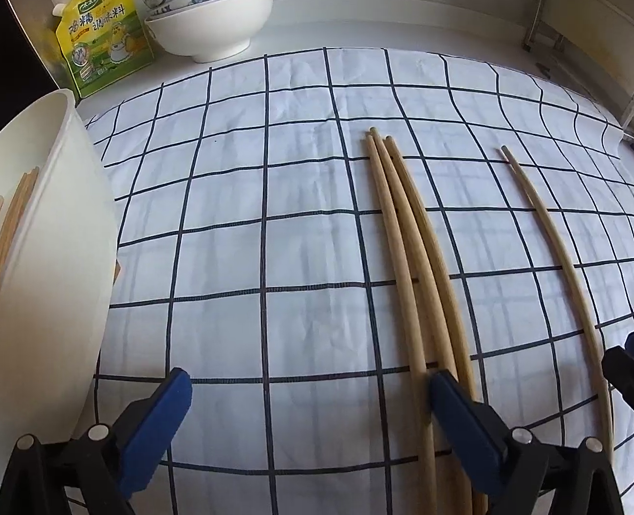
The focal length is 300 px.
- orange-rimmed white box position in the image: Not in this picture
- more distant: the spot at x=254, y=490 or the spot at x=200, y=191: The spot at x=200, y=191
